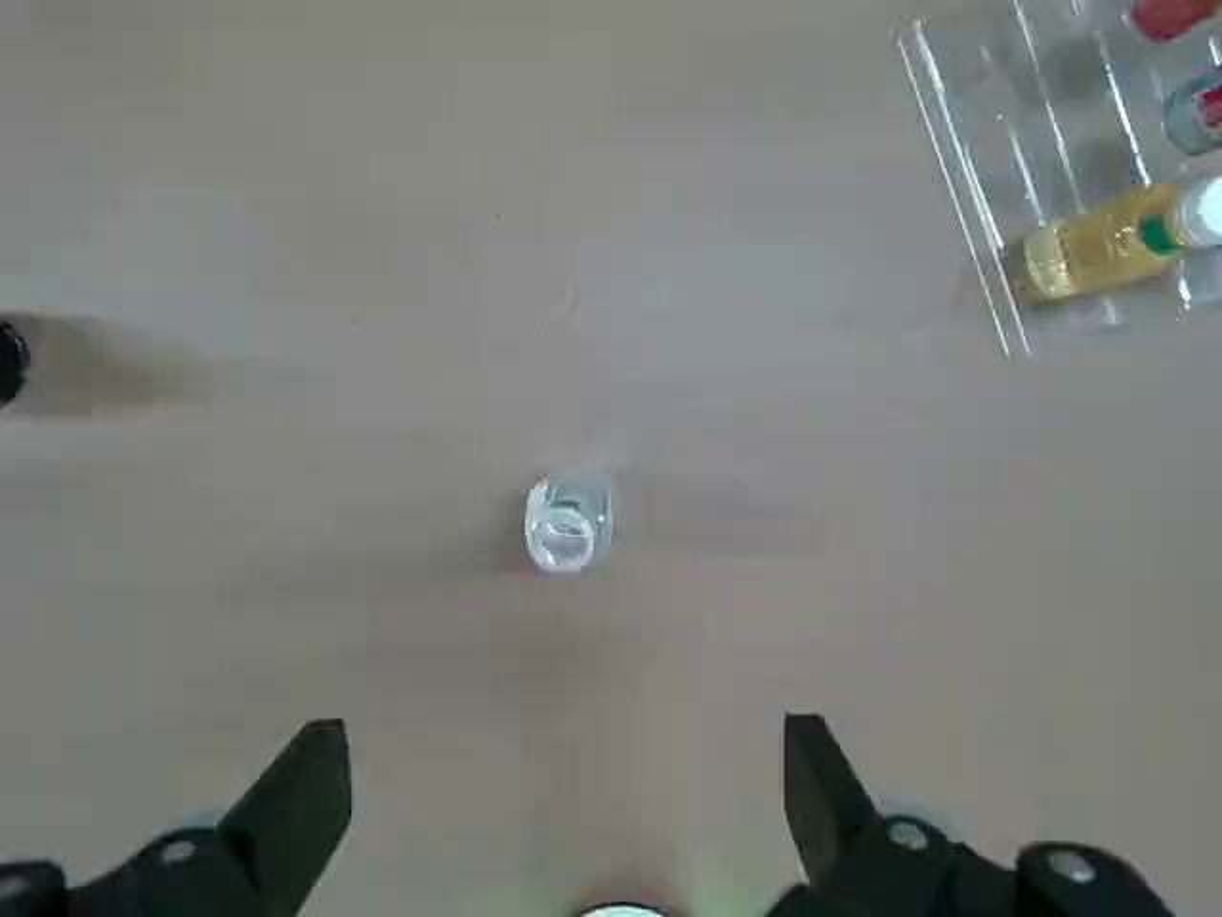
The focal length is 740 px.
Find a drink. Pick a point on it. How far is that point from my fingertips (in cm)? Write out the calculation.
Where the fingertips would meet: pixel (573, 721), depth ≈ 15.6 cm
Drink: pixel (1121, 243), depth ≈ 52.0 cm
Ahead = object depth - fingertip depth = 52.0 - 15.6 = 36.4 cm
Right of the fingertips ≈ 36.9 cm
Down from the fingertips ≈ -21.0 cm
Straight-line distance = √(ahead² + right² + down²) = √(36.4² + 36.9² + (-21.0)²) = 55.9 cm
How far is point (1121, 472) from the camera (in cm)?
63.8
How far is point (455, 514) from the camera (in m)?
0.658
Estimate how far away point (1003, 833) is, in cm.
66.9
